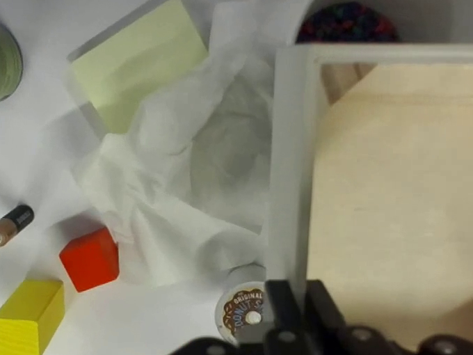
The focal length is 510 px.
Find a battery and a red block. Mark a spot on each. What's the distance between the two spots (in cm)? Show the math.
Battery: pixel (10, 225), depth: about 30.3 cm
Red block: pixel (91, 259), depth: about 32.0 cm
Difference across the image: about 4.9 cm
Depth difference = 32.0 - 30.3 = 1.7 cm
Distance = sqrt(difference across the image^2 + depth difference^2) = sqrt(4.9^2 + 1.7^2) = 5.2 cm
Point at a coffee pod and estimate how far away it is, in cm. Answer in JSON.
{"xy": [239, 313], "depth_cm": 31.6}
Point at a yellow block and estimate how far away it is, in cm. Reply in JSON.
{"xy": [28, 319], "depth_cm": 30.2}
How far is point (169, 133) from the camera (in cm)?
27.2
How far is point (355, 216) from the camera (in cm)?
21.5
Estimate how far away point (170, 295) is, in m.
0.362
